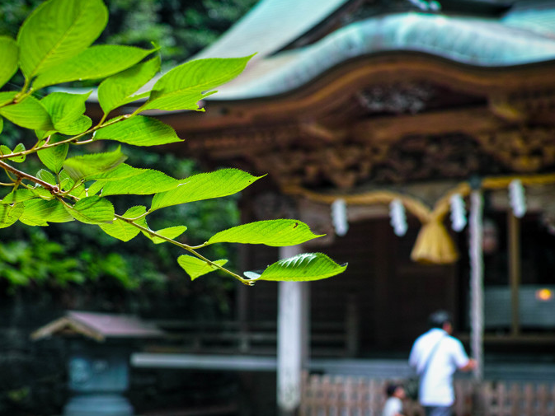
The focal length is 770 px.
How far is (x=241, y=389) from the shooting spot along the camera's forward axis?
11407 mm

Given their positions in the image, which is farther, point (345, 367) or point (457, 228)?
point (345, 367)

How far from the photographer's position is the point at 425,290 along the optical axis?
443 inches

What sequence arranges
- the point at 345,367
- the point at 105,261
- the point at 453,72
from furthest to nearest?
1. the point at 105,261
2. the point at 345,367
3. the point at 453,72

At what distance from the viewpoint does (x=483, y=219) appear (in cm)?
841

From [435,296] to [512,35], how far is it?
4.82m

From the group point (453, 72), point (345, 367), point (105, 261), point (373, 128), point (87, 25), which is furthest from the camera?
point (105, 261)

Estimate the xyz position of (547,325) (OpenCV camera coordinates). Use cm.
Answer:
(367, 160, 1064)

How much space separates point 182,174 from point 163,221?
204cm

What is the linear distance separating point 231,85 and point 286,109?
0.95 metres

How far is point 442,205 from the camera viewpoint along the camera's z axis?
8.19 meters

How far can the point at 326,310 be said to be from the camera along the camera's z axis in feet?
38.5

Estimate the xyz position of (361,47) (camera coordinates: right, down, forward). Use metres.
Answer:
(0.77, -1.47, 7.13)

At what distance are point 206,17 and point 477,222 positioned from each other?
10.1m

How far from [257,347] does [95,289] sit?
262 centimetres

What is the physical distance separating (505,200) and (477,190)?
32 cm

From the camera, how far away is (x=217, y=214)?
49.5 feet

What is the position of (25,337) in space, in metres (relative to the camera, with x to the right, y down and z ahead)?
(-3.50, 1.80, 10.66)

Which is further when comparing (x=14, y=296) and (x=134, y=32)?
(x=134, y=32)

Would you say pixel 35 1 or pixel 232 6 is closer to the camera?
pixel 35 1

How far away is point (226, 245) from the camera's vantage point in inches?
601

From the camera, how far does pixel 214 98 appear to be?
7.79 meters

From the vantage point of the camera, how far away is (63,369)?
1125 centimetres
